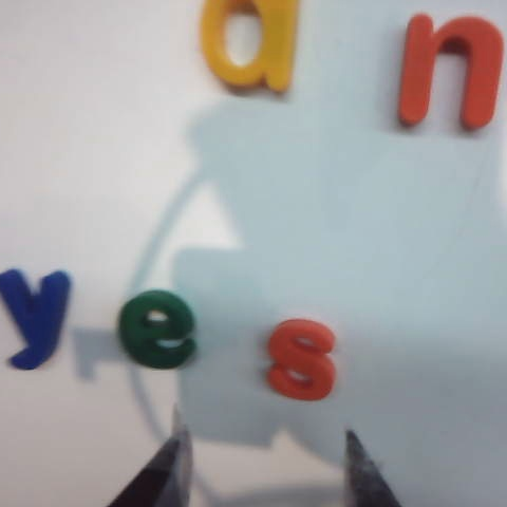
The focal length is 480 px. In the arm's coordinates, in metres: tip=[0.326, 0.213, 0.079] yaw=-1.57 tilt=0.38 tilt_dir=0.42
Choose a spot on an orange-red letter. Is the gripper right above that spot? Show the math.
Orange-red letter: pixel (302, 372)
Going straight down, the gripper lands at: (305, 353)
Gap right in the image ≈ -0.001 m
Gap up in the image ≈ -0.006 m
Image right, in the arm's axes = (cos(yaw), sin(yaw)) = (cos(-1.57), sin(-1.57)) = (0.001, -1.000)
Image up, in the arm's axes = (-sin(yaw), cos(yaw)) = (1.000, 0.001)
Move = gap right * image right + gap up * image up = -0.001 * (0.001, -1.000) + (-0.006) * (1.000, 0.001) = (-0.006, 0.001) m
Goal = tip + move = (0.326, 0.213) + (-0.006, 0.001) = (0.320, 0.214) m
Length of the move = sqrt((-0.006)^2 + 0.001^2) = 0.006 m
Lined up (within 0.02 m)? 0.006 < 0.02, so yes
